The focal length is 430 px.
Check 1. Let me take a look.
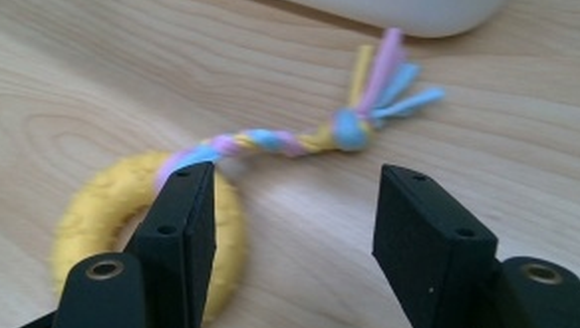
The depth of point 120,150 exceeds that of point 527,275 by 110 millimetres.
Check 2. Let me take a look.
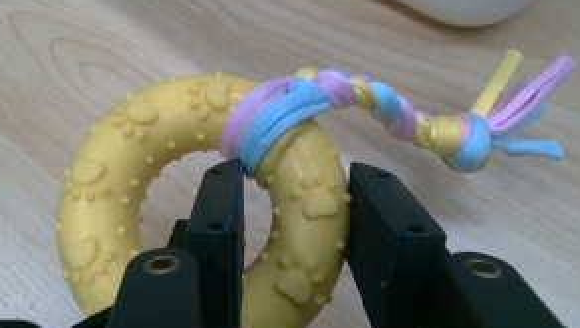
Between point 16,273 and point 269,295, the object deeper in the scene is point 16,273.
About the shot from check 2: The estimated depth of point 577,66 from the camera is 203 millimetres.
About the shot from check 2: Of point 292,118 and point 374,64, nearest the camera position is point 292,118.
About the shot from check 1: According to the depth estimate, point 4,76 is 212 millimetres from the camera.
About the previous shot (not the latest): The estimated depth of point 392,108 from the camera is 167 millimetres.
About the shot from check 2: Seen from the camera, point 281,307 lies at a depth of 92 millimetres.
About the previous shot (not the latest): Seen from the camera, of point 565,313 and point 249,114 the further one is point 249,114.
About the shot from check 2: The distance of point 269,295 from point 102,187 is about 46 millimetres.
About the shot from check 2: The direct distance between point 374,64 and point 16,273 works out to 170 millimetres.
